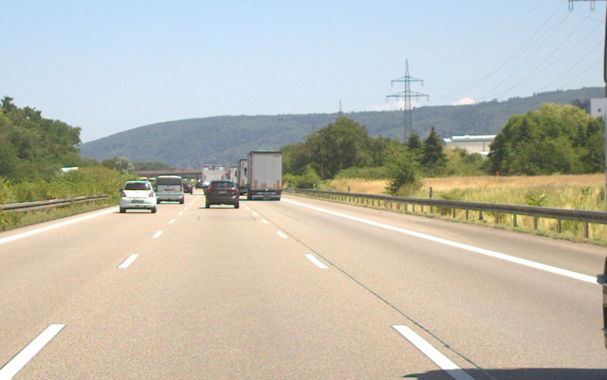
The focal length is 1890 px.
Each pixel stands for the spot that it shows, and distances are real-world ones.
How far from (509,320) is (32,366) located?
692 centimetres

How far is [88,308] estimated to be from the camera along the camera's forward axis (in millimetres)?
22030

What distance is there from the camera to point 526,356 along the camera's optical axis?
16512mm

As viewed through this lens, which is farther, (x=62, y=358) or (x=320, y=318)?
(x=320, y=318)

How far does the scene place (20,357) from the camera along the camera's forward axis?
1592 cm

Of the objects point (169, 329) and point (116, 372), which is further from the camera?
point (169, 329)

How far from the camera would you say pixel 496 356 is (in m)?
16.4

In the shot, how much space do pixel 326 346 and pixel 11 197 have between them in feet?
136

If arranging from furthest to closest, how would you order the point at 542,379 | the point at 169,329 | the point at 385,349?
the point at 169,329, the point at 385,349, the point at 542,379

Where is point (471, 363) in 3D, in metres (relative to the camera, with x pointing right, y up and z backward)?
(1.41, -1.44, -15.83)

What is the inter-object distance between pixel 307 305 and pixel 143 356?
6.76m

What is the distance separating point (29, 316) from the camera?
20627mm

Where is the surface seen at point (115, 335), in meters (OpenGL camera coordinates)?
(-1.83, -1.40, -18.26)

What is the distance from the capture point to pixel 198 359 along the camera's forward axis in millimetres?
16042

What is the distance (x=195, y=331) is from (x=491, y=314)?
419cm

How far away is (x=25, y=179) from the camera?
67790mm

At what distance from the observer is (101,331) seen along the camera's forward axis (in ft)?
62.0

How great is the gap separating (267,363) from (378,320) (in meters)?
4.88

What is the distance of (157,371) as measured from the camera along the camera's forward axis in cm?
1501

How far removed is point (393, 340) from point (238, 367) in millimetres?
2915

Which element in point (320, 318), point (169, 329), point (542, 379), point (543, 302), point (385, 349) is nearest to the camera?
point (542, 379)

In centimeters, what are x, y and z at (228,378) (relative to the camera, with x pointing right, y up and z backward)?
(-58, -144, -1455)
